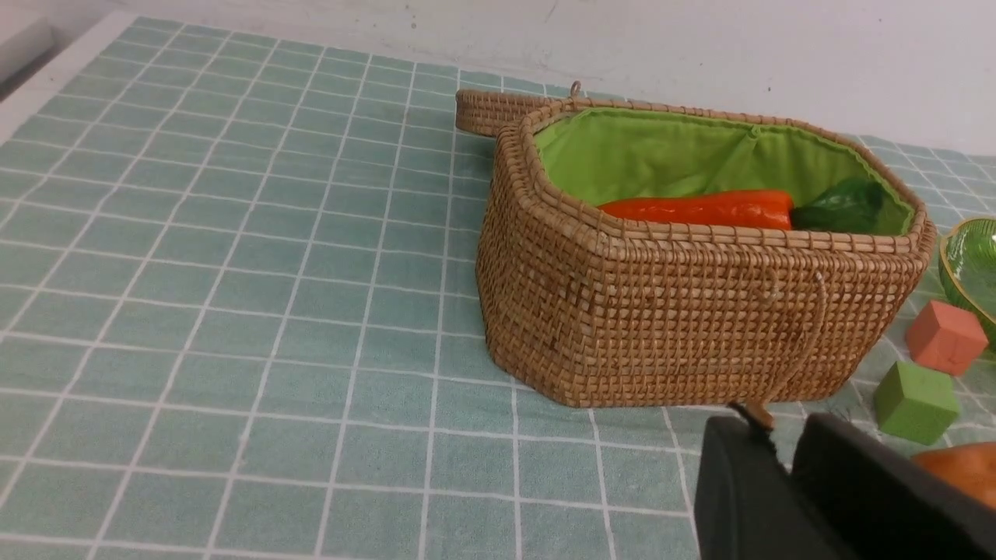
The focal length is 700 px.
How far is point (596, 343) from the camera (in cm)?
39.0
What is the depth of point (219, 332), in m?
0.42
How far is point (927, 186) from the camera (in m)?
0.78
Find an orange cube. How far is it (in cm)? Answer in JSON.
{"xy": [945, 337], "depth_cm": 49.3}
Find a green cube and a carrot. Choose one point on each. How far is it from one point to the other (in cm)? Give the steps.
Green cube: pixel (918, 411), depth ~ 43.8 cm
Carrot: pixel (741, 208), depth ~ 45.5 cm
Offset in the image plane ~ 16.4 cm
Depth offset = 45.5 - 43.8 = 1.7 cm
Distance = sqrt(offset in the image plane**2 + depth offset**2) = sqrt(16.4**2 + 1.7**2) = 16.5 cm
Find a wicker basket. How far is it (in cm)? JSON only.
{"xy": [648, 313], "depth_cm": 38.2}
